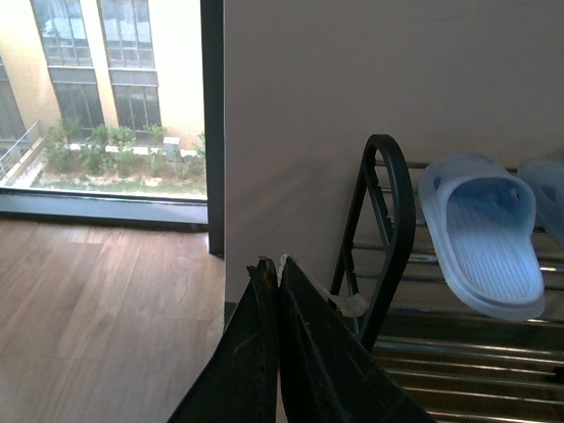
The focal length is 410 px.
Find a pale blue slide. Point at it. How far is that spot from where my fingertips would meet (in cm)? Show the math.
Where the fingertips would meet: pixel (272, 269), depth ≈ 10.2 cm
Pale blue slide: pixel (478, 208), depth ≈ 42.1 cm
Ahead = object depth − fingertip depth = 42.1 − 10.2 = 31.9 cm
Right of the fingertips ≈ 24.3 cm
Down from the fingertips ≈ 0.5 cm
Total distance = √(ahead² + right² + down²) = √(31.9² + 24.3² + 0.5²) = 40.1 cm
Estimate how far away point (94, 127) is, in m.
1.063
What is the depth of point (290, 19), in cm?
45.3
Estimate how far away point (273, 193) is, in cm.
60.7
